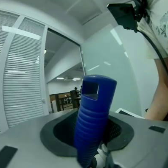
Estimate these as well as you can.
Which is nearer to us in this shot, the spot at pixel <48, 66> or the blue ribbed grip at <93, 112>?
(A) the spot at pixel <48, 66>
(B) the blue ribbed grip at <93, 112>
(B) the blue ribbed grip at <93, 112>
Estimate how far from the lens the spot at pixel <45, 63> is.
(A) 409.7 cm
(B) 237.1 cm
(A) 409.7 cm
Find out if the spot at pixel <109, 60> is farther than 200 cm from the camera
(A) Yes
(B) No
(B) No
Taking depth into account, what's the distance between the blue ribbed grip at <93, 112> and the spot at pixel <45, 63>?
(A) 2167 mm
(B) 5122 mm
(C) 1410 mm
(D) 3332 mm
(B) 5122 mm
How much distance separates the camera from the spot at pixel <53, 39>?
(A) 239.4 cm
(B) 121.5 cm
(A) 239.4 cm
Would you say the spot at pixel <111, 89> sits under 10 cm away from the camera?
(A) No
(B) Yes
(B) Yes
